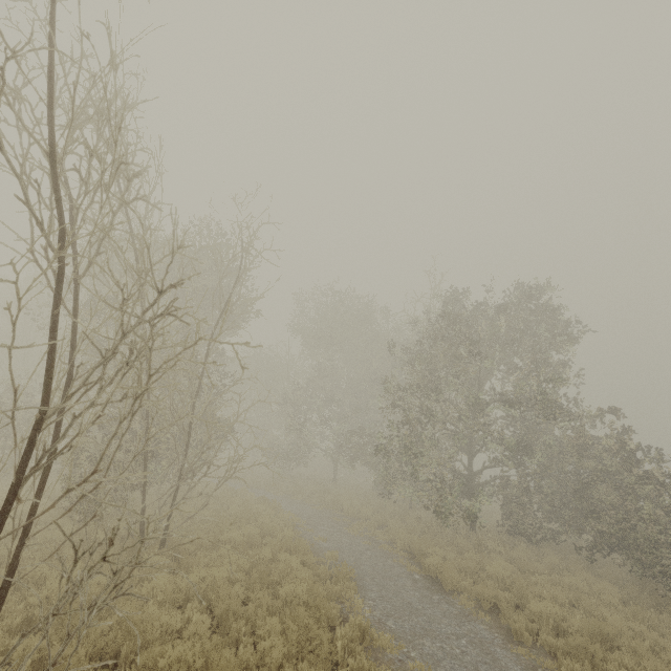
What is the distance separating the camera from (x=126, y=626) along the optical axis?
18.2ft

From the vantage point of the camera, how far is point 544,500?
1653 centimetres

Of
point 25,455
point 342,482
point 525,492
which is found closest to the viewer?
point 25,455

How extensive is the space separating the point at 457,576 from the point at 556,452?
9.19 meters

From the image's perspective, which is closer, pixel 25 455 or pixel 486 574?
pixel 25 455

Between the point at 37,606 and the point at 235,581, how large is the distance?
12.5ft

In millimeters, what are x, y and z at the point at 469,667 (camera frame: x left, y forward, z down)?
(-2605, 6539, 6468)

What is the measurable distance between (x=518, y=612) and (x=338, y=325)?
2090 centimetres

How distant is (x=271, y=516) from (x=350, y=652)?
8764 millimetres

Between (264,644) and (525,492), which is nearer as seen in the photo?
(264,644)

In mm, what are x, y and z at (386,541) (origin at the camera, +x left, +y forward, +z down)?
(-2166, 14289, 8774)

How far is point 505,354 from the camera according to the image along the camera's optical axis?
16391 mm

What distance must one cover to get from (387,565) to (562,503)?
9437 millimetres

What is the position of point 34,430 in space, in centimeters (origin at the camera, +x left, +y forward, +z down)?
(313, 348, 99)

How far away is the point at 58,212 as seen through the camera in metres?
3.63

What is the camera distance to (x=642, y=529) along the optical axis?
11.3m

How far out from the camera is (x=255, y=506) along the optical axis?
1502 centimetres

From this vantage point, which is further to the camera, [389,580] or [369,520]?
[369,520]

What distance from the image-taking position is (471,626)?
8.12 metres

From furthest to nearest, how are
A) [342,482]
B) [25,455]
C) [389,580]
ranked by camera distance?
[342,482] > [389,580] > [25,455]

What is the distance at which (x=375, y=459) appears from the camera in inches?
910

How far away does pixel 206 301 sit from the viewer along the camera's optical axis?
17.7m

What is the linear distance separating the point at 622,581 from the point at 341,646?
1214cm
